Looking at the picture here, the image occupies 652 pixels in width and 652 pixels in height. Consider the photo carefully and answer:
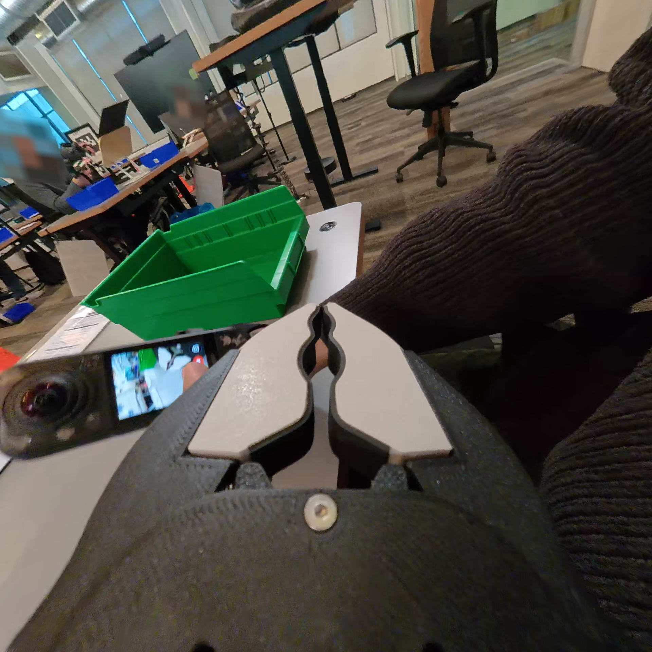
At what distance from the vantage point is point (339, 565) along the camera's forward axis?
0.143 ft

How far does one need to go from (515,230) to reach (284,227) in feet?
1.237

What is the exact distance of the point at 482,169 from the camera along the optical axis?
1895 mm

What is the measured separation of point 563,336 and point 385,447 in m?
0.250

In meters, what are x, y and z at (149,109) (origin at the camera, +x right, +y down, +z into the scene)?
(-3.201, -3.926, 4.953)

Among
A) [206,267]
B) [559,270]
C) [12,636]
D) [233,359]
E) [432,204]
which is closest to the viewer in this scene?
[233,359]

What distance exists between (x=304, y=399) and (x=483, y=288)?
0.172m

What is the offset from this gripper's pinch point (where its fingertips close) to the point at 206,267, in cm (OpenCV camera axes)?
(-24.3, -11.2, 41.9)

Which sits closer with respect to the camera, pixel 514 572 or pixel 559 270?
pixel 514 572

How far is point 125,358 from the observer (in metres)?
0.141

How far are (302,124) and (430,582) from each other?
1777 millimetres

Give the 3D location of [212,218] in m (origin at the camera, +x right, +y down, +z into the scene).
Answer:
(-0.204, -0.193, 0.491)

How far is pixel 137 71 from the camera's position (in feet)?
15.206

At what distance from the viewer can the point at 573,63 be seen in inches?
102.56

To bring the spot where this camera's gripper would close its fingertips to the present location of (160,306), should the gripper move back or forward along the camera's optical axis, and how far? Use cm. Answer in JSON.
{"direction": "forward", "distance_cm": 23.3}

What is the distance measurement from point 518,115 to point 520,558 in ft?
10.804

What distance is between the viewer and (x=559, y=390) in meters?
0.190

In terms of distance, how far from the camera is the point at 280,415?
0.237 feet

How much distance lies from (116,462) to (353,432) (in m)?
0.359

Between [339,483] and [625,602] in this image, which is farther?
[339,483]

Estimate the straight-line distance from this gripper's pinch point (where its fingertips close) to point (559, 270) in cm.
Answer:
16.0

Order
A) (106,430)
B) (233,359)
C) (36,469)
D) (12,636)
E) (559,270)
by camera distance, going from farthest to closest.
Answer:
(36,469)
(12,636)
(559,270)
(106,430)
(233,359)

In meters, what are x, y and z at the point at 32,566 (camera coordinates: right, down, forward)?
(-0.272, 0.223, 0.253)

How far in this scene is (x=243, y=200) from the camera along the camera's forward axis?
1.511 ft

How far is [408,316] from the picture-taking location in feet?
0.698

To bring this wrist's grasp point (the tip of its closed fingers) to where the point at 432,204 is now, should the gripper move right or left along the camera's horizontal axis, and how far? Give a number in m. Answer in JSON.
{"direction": "right", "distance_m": 0.707}

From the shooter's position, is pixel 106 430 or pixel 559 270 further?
pixel 559 270
